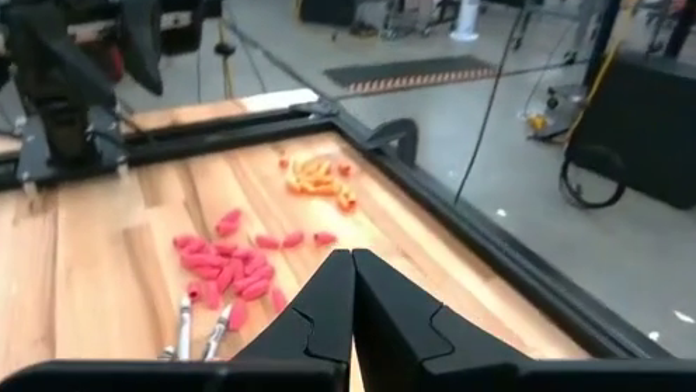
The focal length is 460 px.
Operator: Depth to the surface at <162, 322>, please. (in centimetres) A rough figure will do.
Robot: The depth is 37 cm.
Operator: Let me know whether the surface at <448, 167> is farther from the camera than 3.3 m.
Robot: no
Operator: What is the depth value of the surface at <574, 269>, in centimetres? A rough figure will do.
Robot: Its depth is about 173 cm.
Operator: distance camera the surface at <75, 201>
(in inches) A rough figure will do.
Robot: Maybe 20 in.
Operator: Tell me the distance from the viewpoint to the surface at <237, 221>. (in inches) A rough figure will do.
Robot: The camera is 19 in from the surface at <237, 221>.
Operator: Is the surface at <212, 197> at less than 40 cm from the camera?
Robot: no
